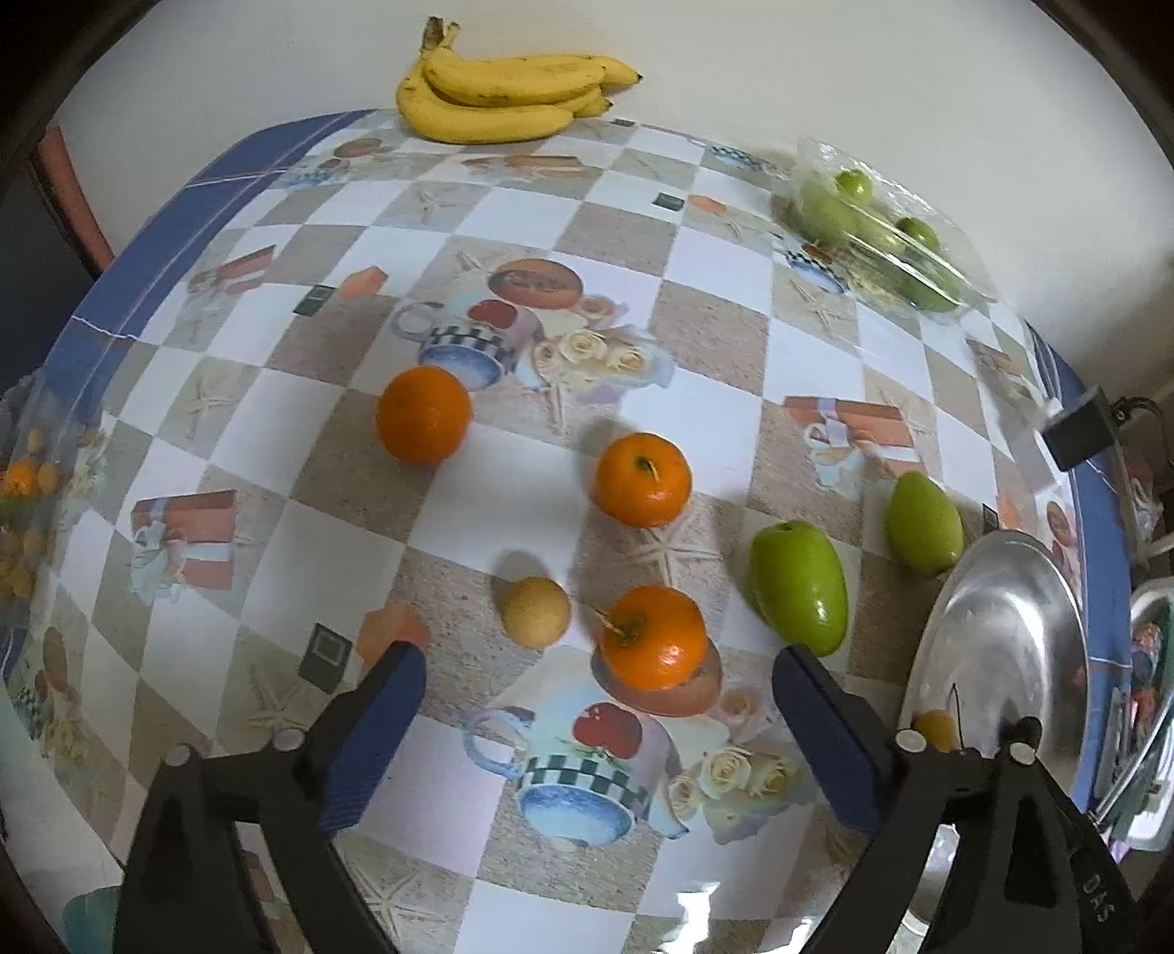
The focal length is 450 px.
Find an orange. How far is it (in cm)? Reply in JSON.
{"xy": [425, 409], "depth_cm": 15.6}
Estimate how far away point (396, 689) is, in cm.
8.9
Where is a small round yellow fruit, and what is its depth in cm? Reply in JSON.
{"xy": [536, 610], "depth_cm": 14.9}
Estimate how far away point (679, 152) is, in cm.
29.7
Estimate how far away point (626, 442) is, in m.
0.168
